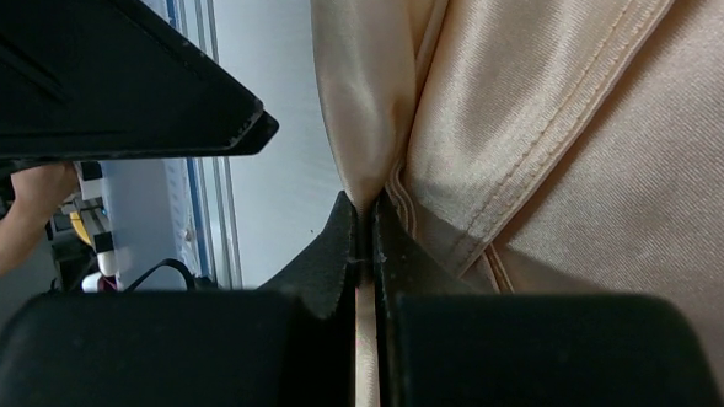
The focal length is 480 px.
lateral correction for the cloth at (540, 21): right
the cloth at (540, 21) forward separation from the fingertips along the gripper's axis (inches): 0.2
